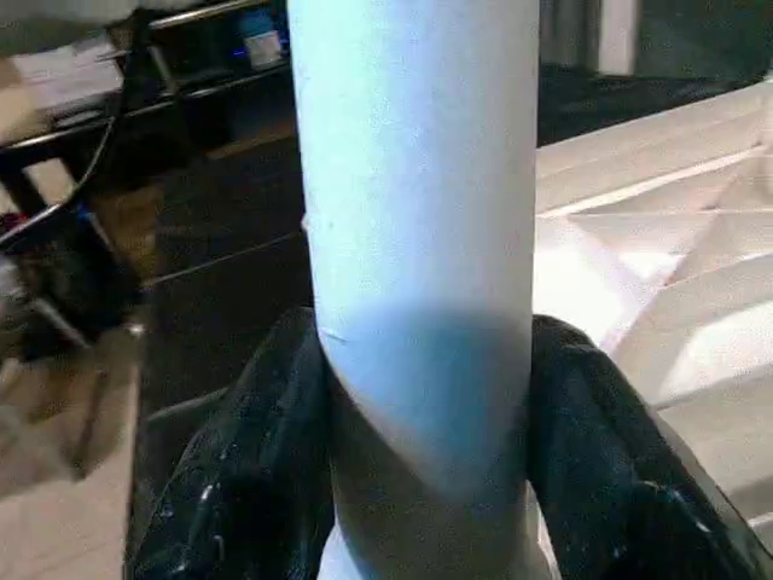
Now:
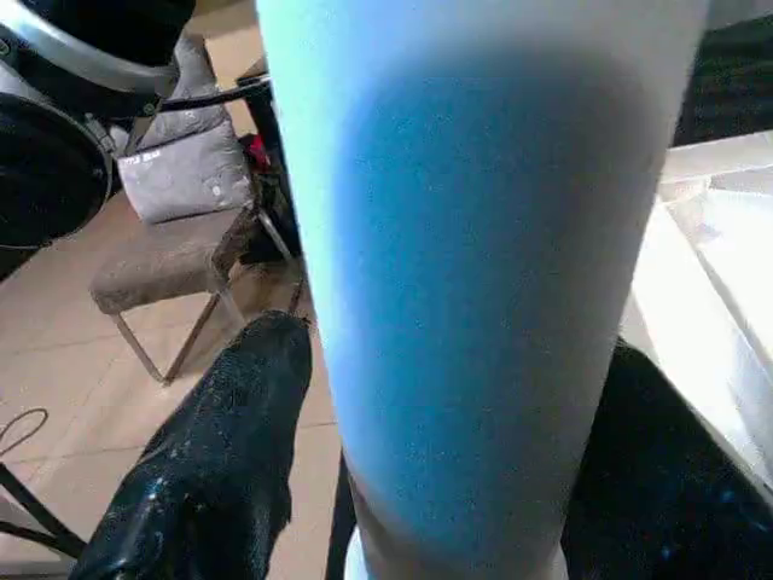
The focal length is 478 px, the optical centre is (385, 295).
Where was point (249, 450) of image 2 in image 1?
on the gripper
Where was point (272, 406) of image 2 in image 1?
on the gripper
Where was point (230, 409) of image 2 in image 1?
on the gripper
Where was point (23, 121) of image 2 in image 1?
out of view
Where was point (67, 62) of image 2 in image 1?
out of view
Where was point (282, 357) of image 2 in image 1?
on the gripper
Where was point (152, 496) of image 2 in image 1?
on the gripper
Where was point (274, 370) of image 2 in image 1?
on the gripper
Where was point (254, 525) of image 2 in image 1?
on the gripper
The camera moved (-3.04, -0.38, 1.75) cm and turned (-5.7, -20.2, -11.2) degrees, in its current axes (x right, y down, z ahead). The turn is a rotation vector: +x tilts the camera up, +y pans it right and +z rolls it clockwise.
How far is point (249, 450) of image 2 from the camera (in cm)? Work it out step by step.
Match in image 1: it moves with the camera, so can't triangulate
Depth ≈ 6.3 cm
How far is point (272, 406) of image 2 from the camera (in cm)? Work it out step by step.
Match in image 1: it moves with the camera, so can't triangulate
Depth ≈ 7.1 cm
